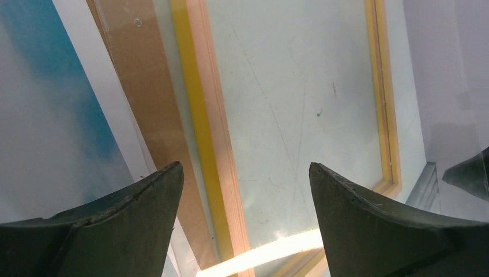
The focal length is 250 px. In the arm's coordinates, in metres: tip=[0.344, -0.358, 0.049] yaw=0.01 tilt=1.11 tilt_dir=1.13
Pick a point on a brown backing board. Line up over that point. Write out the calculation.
Brown backing board: at (144, 86)
Going straight down, the gripper lands at: (220, 167)
Gap right in the image ≈ -0.048 m
Gap up in the image ≈ 0.049 m
Image right, in the arm's axes = (cos(yaw), sin(yaw)) = (cos(0.01), sin(0.01)) = (1.000, 0.010)
Image up, in the arm's axes = (-sin(yaw), cos(yaw)) = (-0.010, 1.000)
Move = gap right × image right + gap up × image up = -0.048 × (1.000, 0.010) + 0.049 × (-0.010, 1.000) = (-0.048, 0.049) m
Goal = tip + move = (0.344, -0.358) + (-0.048, 0.049) = (0.296, -0.309) m
Length of the move = √((-0.048)² + 0.049²) = 0.069 m
Lined up already (within 0.02 m)? 0.069 ≥ 0.02, so no
